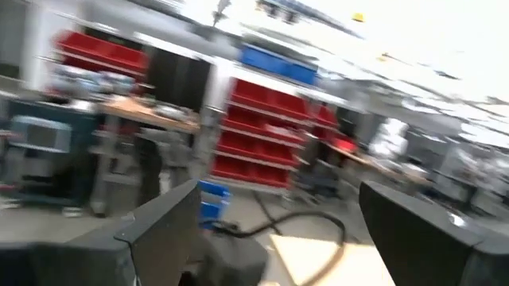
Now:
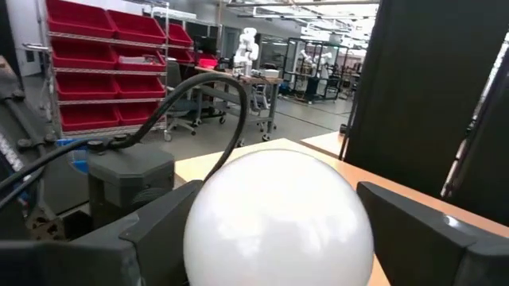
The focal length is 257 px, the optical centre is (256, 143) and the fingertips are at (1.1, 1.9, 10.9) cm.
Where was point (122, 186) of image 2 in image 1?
[224, 273]
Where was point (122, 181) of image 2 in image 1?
[226, 269]
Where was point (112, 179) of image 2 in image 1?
[220, 265]
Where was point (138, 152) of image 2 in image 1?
[244, 247]
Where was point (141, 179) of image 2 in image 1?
[239, 272]
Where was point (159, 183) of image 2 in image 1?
[250, 279]
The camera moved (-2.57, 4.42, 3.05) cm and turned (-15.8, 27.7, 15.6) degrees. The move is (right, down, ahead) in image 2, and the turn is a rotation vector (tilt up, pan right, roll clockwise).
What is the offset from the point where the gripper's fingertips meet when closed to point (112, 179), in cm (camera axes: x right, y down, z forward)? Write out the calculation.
Match in image 1: (220, 265)
Lens distortion: small
With the camera's turn undone = (220, 265) rotated by (15.8, -27.7, -15.6) degrees = (115, 222)
Shift in y = 222 − 179 = 43 px
Pixels from centre = 222 − 143 = 79 px
Depth = (focal length × move down − pixels from centre × move ahead) ÷ shift = (257 × 4.42 − 79 × 3.05) ÷ 43 = (1135.94 − 240.95) ÷ 43 = 894.99 ÷ 43 = 20.8 cm
Right of the camera = (x − centre x) × depth ÷ focal length = (112 − 256) × 20.8 ÷ 257 = -11.7 cm
Down from the camera = (y − centre y) × depth ÷ focal length = (179 − 143) × 20.8 ÷ 257 = 2.9 cm
Offset = (right, down, depth) − fingertips = (-11.7, 2.9, 20.8) − (1.1, 1.9, 10.9) = (-12.8, 1.0, 9.9) cm
Is that point where the fingertips would close? no
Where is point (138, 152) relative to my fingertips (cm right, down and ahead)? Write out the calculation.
Match in image 1: (244, 247)
Lens distortion: small
With the camera's turn undone = (244, 247) rotated by (15.8, -27.7, -15.6) degrees = (135, 195)
Shift in y = 195 − 152 = 43 px
Pixels from centre = 195 − 143 = 52 px
Depth = (focal length × move down − pixels from centre × move ahead) ÷ shift = (257 × 4.42 − 52 × 3.05) ÷ 43 = (1135.94 − 158.6) ÷ 43 = 977.34 ÷ 43 = 22.7 cm
Right of the camera = (x − centre x) × depth ÷ focal length = (138 − 256) × 22.7 ÷ 257 = -10.4 cm
Down from the camera = (y − centre y) × depth ÷ focal length = (152 − 143) × 22.7 ÷ 257 = 0.8 cm
Offset = (right, down, depth) − fingertips = (-10.4, 0.8, 22.7) − (1.1, 1.9, 10.9) = (-11.5, -1.1, 11.8) cm
Is that point where the fingertips would close? no
